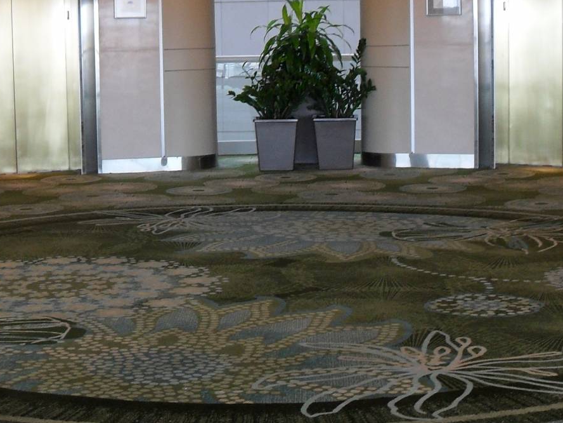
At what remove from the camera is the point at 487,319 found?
693 cm

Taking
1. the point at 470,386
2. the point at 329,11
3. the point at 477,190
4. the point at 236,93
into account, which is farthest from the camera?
the point at 329,11

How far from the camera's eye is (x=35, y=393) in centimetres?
562

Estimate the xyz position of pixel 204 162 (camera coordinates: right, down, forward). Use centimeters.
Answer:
(-90, -57, 1431)

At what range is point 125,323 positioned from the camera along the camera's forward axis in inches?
272

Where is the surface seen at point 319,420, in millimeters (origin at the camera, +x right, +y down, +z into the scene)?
(161, 879, 5238)

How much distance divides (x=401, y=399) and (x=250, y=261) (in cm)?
322

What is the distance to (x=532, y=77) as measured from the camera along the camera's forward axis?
14019 mm

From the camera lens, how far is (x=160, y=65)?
549 inches

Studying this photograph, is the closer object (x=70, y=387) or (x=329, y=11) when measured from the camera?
(x=70, y=387)

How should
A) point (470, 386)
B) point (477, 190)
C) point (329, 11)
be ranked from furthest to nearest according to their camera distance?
point (329, 11) → point (477, 190) → point (470, 386)

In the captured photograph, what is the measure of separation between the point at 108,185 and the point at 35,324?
237 inches

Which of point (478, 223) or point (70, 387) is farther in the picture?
point (478, 223)

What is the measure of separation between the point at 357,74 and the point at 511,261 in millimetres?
6090

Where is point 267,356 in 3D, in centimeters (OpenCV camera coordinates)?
(-7, 73, 622)

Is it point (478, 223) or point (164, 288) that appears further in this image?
point (478, 223)

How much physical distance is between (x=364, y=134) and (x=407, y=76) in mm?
897

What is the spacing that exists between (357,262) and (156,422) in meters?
3.50

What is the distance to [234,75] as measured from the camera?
17.6 m

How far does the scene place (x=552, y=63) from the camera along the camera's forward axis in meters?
13.9

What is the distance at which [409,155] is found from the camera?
46.6 feet

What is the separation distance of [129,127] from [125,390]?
8.54m

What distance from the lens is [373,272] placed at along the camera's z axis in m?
8.19
